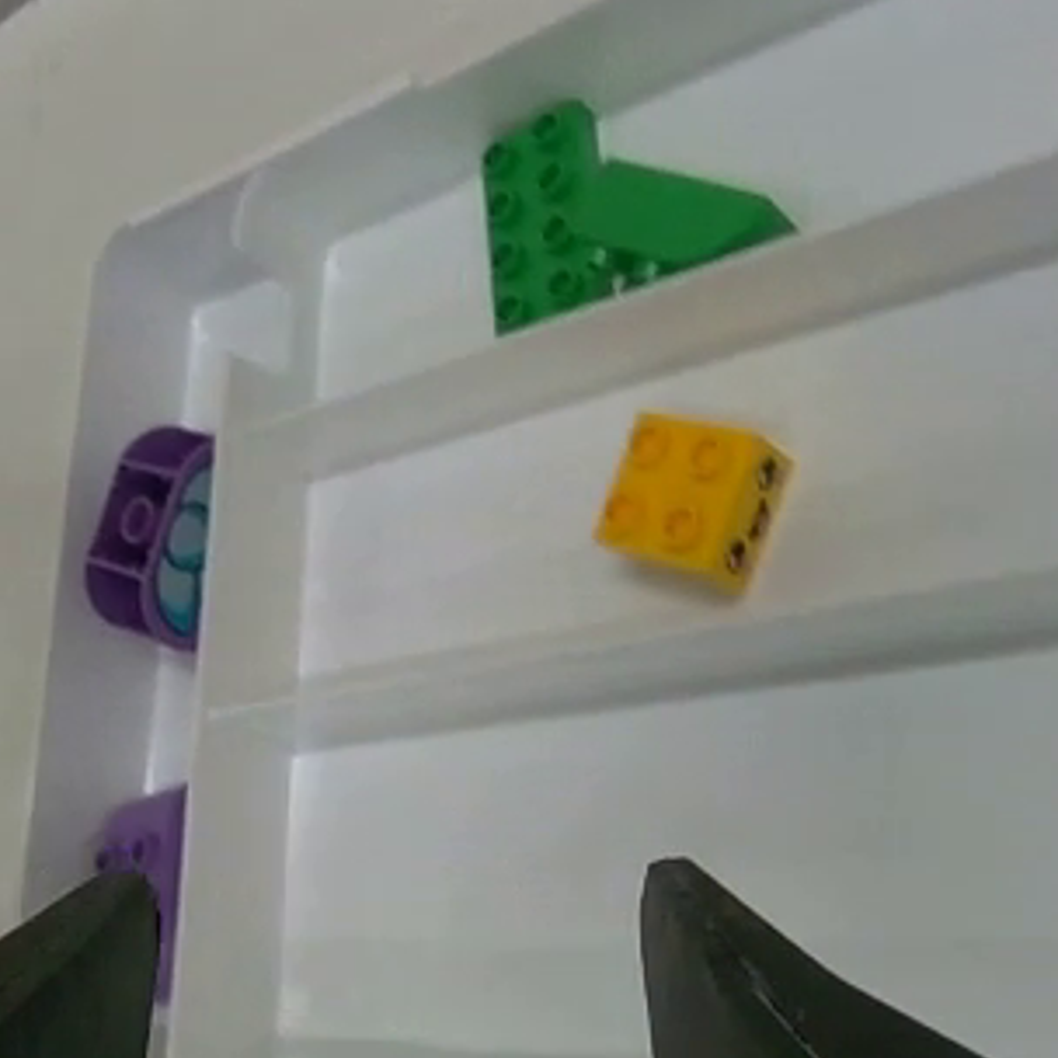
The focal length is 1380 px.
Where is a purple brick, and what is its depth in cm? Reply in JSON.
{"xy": [140, 565], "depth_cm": 39.2}
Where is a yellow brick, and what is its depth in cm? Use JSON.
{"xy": [697, 488], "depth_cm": 29.4}
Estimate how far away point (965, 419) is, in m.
0.28
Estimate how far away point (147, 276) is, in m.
0.44
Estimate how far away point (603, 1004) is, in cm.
30.6
